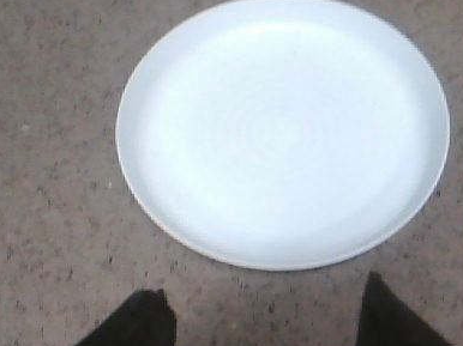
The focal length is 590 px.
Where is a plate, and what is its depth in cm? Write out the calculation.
Pixel: (282, 123)
Edge pixels: (116, 132), (449, 132)
Span in the image = 449 - 116 = 333 px
Physical span ~ 18.2 cm
Depth = focal length * physical span / span in the image = 590 * 18.2 / 333 = 32.2 cm
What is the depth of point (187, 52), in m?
0.359
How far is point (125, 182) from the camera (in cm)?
33.5
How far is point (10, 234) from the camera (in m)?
0.323
